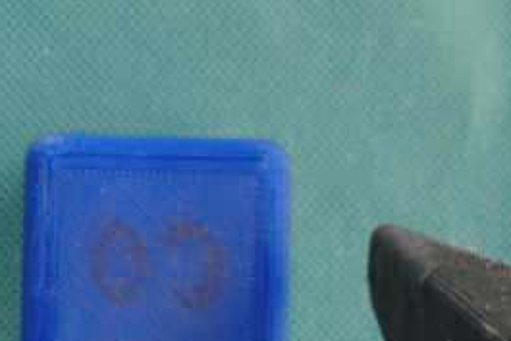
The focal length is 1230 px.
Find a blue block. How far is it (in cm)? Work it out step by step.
Position in the image: (151, 262)
Opposite edges: (24, 261), (290, 268)
Apparent size = sqrt((290 - 24)^2 + (268 - 261)^2) = 266 px
True size: about 3.9 cm
Depth = focal length * true size / apparent size = 1230 * 3.9 / 266 = 18.0 cm
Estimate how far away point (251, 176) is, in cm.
18.0
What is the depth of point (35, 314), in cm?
17.7
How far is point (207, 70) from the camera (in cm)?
22.2
